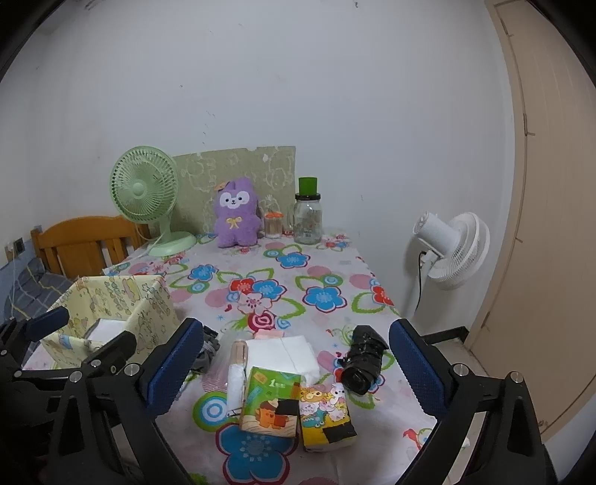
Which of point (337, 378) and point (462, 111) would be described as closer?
point (337, 378)

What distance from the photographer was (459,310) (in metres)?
1.03

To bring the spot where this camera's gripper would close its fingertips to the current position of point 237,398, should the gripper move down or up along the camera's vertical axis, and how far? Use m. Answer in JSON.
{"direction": "down", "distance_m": 0.114}

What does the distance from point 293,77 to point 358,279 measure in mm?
647

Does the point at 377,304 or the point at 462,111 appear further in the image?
the point at 462,111

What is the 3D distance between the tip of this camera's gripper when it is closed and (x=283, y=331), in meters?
0.21

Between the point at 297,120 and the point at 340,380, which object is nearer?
the point at 340,380

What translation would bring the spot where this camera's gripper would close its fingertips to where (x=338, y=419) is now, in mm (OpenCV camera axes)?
(41, 125, 53)

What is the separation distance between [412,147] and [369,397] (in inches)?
31.24

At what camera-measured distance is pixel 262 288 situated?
1.470 feet

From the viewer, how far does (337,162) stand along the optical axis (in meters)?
0.70

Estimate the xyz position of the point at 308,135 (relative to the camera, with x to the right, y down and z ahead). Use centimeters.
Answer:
(3.9, -38.5, 66.3)

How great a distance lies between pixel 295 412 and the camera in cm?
18.8

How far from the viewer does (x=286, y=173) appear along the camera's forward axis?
713mm

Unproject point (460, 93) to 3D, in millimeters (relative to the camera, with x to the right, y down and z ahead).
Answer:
(674, -663, 576)

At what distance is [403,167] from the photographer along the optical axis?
2.343ft

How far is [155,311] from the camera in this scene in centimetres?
25.7

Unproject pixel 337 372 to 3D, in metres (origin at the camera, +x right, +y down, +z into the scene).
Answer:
(0.052, 0.148, 0.261)

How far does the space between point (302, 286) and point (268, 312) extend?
107 mm

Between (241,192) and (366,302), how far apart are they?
47.9 centimetres

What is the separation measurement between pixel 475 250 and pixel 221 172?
2.763 feet

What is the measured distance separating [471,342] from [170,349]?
1518 millimetres

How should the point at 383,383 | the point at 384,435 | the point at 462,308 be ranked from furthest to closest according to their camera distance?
the point at 462,308, the point at 383,383, the point at 384,435

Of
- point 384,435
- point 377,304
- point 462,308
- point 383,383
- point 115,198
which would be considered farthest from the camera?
point 462,308

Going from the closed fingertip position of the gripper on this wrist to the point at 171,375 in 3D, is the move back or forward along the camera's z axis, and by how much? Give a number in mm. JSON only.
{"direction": "back", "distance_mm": 57}

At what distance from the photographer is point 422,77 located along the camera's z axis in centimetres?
56.3

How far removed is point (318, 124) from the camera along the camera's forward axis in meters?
0.65
